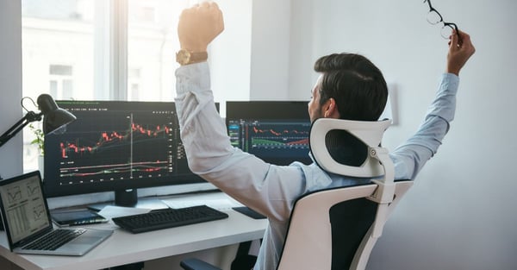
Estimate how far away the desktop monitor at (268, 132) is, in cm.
246.1
